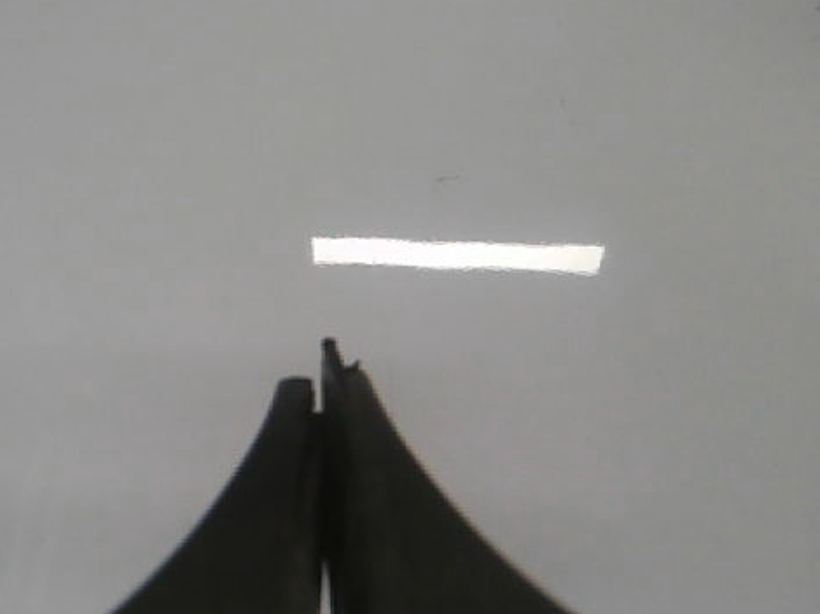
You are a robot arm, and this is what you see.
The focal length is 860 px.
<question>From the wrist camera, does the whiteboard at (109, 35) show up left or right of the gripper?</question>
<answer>Left</answer>
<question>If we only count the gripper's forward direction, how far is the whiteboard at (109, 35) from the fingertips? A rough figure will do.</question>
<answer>Around 26 centimeters</answer>
